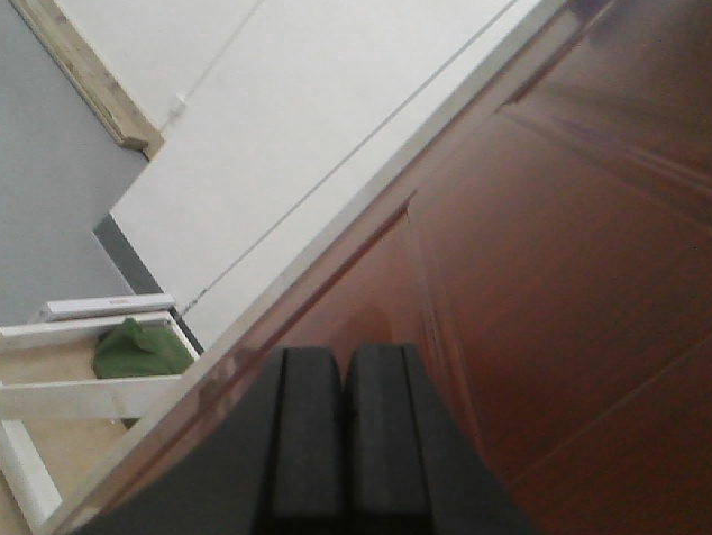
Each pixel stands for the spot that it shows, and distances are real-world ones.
**Let me check the distance from the point at [379, 17] to the point at [608, 177]. No need to be exact.**
~129 centimeters.

**Which is nearer to the camera, would you say: the point at [253, 223] or the point at [246, 429]?**
The point at [246, 429].

**how far between the point at [253, 223] and the point at [645, 250]
No need to be exact.**
~134 centimeters.

**Is the point at [645, 250] at less than 27 centimeters from the camera? Return a boolean.**
True

**From where the camera sits, does the point at [608, 177] lie nearer than the point at [683, 357]? Return a boolean.**
False

**I'd like to know which is nearer the camera: the point at [379, 17] or the point at [660, 313].**
The point at [660, 313].

